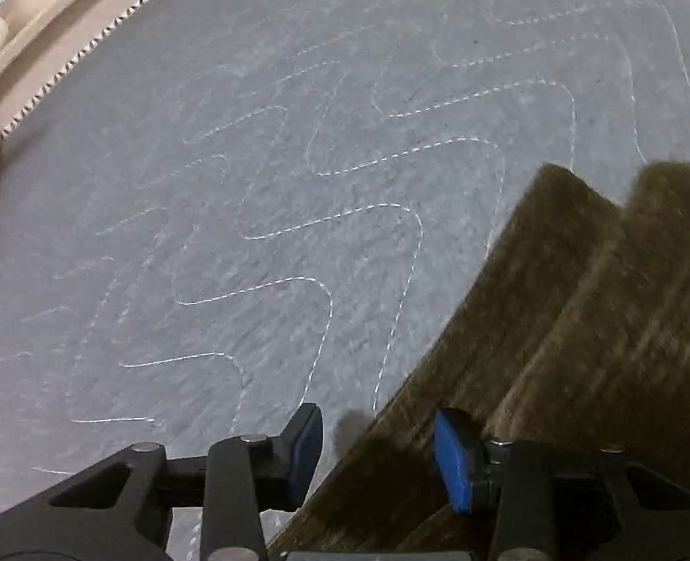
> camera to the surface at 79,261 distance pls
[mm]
342 mm, roughly.
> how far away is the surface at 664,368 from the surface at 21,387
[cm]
37.9 cm
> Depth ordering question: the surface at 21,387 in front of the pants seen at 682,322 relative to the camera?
No
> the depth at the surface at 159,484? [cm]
The camera is 8.1 cm from the surface at 159,484.
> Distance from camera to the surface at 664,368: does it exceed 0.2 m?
No
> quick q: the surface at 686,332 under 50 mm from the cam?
No
